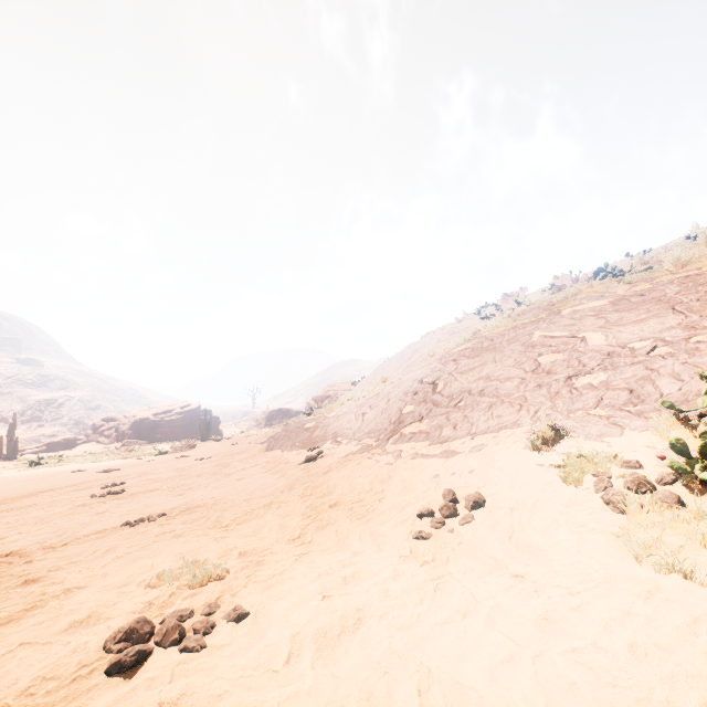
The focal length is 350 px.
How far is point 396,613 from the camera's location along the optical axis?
224 cm

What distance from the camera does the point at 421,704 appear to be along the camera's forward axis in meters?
1.58

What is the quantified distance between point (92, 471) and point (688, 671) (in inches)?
659

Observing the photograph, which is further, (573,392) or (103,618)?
(573,392)

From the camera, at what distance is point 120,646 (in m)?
2.14

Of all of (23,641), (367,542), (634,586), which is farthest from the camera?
(367,542)

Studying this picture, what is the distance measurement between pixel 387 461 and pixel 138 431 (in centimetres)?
4301

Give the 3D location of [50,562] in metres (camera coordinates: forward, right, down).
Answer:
(3.81, -3.27, 2.26)

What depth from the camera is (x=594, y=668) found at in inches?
64.5

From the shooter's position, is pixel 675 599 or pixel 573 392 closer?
pixel 675 599

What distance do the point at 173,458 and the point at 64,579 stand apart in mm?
12302

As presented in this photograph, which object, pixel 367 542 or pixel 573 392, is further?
pixel 573 392

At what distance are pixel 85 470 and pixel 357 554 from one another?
599 inches

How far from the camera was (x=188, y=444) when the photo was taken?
64.4 feet

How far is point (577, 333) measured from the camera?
677 centimetres

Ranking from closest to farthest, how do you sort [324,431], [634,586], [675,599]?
[675,599]
[634,586]
[324,431]

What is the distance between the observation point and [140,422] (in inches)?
1591

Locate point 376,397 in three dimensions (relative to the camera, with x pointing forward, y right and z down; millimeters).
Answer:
(10656, 683, 1315)

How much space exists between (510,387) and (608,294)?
4.08 metres

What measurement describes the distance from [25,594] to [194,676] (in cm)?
232

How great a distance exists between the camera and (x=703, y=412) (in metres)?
3.52

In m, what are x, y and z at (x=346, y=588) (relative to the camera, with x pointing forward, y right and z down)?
(2.69, -0.05, 1.79)

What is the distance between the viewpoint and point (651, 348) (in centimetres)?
521
